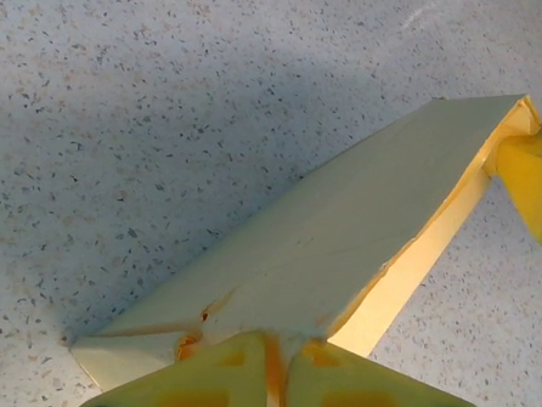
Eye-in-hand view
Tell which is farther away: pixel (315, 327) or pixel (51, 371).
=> pixel (51, 371)
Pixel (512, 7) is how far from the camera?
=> approx. 53.1 centimeters
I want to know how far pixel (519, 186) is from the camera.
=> approx. 17.1 centimeters
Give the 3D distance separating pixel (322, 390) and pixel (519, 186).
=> approx. 13.5 centimeters
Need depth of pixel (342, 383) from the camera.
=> approx. 7.2 centimeters
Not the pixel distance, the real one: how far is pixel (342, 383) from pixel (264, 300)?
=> approx. 3.8 centimeters
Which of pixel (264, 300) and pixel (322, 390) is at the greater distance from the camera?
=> pixel (264, 300)
